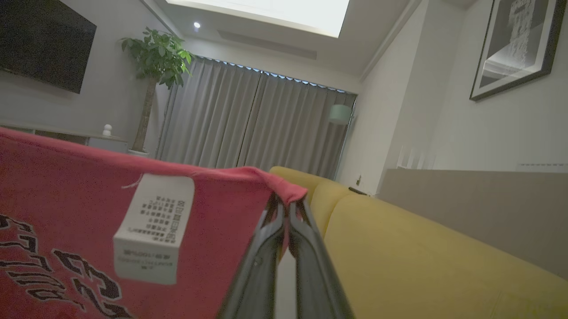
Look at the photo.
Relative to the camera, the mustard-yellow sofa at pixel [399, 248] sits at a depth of 523 mm.
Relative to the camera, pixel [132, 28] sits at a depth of 2518 mm.
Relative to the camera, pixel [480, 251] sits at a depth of 408 mm.
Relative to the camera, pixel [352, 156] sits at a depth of 2604 mm.
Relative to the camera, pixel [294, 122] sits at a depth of 3405 mm.
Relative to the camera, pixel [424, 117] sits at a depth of 1472 mm.
